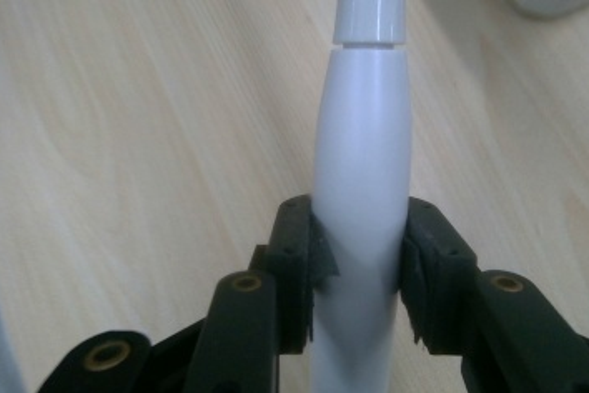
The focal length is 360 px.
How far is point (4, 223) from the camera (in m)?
0.172
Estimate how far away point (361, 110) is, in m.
0.079
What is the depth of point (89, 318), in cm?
16.5
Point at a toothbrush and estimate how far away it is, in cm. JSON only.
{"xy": [363, 129], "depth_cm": 7.9}
